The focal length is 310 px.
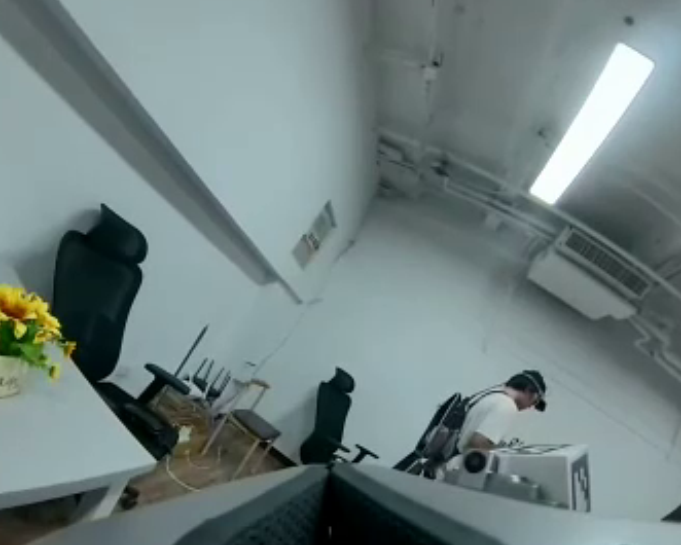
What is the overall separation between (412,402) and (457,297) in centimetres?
106.1

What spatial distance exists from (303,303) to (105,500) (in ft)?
8.25

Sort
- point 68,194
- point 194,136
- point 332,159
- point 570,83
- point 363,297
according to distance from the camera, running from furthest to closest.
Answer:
point 363,297
point 332,159
point 570,83
point 194,136
point 68,194

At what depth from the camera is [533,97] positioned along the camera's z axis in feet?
5.62

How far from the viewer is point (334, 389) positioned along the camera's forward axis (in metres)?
2.40

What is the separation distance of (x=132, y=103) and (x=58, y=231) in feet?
1.71

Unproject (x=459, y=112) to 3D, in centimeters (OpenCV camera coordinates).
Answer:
(86.1, -118.2, 212.4)

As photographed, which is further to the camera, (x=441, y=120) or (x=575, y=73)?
(x=441, y=120)

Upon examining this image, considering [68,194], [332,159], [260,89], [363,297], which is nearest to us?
[68,194]

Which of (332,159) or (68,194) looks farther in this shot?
(332,159)

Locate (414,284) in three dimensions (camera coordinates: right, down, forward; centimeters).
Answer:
(69.8, 10.8, 290.3)

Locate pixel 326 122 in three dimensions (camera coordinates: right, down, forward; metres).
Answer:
(-0.083, -0.934, 1.872)

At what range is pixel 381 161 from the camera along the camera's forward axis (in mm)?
2888

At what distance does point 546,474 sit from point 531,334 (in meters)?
3.03

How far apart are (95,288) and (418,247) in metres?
2.68

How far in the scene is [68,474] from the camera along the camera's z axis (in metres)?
0.28

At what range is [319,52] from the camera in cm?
151.2

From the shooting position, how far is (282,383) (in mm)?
2620

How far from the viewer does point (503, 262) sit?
2.93m

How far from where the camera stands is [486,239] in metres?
3.03

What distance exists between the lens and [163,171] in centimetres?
121.5

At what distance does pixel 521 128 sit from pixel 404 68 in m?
0.89
